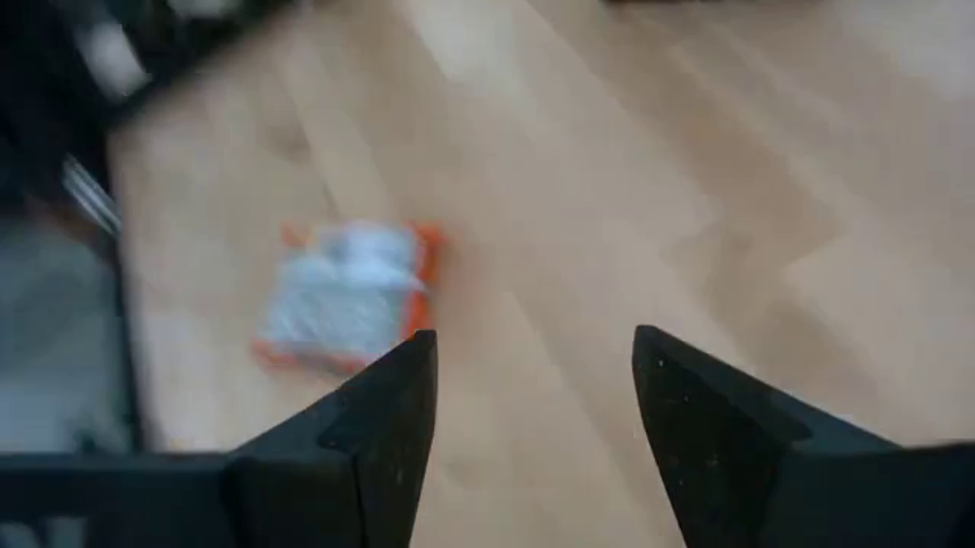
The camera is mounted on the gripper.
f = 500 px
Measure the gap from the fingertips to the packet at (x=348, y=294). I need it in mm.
about 248mm

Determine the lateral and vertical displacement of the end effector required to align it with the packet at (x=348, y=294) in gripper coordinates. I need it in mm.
left 105mm, then down 74mm

